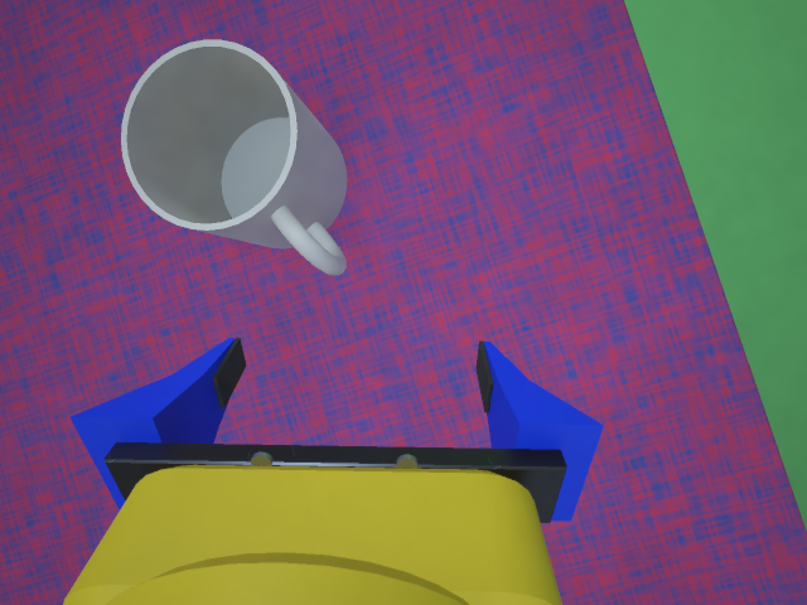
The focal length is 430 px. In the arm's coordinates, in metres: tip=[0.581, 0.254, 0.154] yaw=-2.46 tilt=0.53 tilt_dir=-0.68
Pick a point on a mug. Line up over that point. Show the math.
Mug: pixel (233, 151)
Where the gripper would land: (403, 327)
Error right in the picture ≈ -0.110 m
Error up in the picture ≈ 0.111 m
Picture right, in the arm's axes = (cos(yaw), sin(yaw)) = (cos(-2.46), sin(-2.46)) = (-0.777, -0.630)
Picture up, in the arm's axes = (-sin(yaw), cos(yaw)) = (0.630, -0.777)
Move = error right * picture right + error up * picture up = -0.110 * (-0.777, -0.630) + 0.111 * (0.630, -0.777) = (0.155, -0.017) m
Goal = tip + move = (0.581, 0.254) + (0.155, -0.017) = (0.736, 0.237) m
Length of the move = sqrt(0.155^2 + (-0.017)^2) = 0.156 m
Lined up before the move (within 0.02 m)? 0.156 >= 0.02, so no
